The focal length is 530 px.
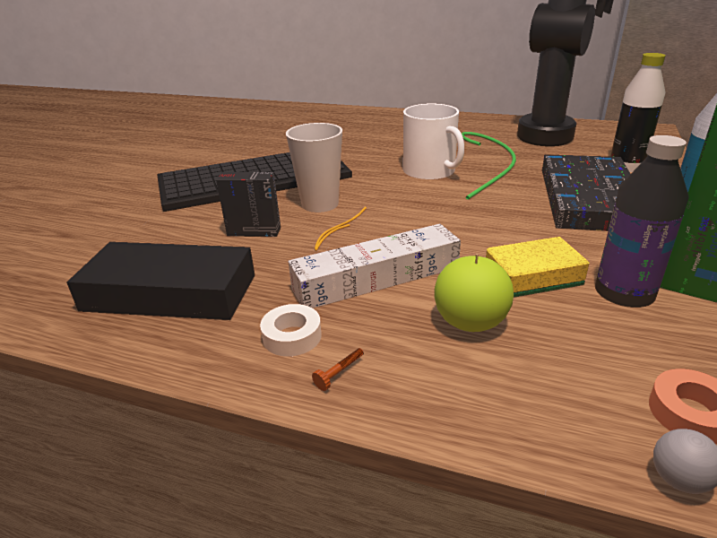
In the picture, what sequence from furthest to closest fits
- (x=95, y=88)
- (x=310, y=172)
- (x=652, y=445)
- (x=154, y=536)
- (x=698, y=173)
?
(x=95, y=88) → (x=154, y=536) → (x=310, y=172) → (x=698, y=173) → (x=652, y=445)

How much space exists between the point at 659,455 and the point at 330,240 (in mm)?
445

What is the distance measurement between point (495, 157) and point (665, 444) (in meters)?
0.64

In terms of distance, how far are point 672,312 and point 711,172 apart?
14.3 centimetres

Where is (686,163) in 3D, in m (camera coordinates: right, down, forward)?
(0.435, -0.140, 0.704)

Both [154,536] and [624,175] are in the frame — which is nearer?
[624,175]

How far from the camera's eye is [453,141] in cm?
84.3

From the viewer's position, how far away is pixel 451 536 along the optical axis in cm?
112.8

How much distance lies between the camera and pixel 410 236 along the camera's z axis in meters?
0.62

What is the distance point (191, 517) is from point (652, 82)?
1230 millimetres

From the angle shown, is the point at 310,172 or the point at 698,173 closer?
the point at 698,173

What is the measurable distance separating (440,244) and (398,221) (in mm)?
144

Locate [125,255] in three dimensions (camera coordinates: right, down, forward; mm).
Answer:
(-267, -16, 607)

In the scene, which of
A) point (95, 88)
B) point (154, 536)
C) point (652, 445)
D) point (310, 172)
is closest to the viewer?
point (652, 445)

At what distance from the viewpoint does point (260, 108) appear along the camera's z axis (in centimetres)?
124.3

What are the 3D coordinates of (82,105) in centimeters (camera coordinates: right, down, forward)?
(-69.2, -41.1, 133.0)

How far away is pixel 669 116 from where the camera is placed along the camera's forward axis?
7.552ft

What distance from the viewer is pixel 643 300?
1.808 ft

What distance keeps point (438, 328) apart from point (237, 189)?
32.1 centimetres

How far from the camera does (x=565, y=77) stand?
0.92 metres

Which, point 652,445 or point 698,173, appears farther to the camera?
point 698,173

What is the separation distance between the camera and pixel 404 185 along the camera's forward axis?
0.84 m

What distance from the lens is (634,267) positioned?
0.53 meters
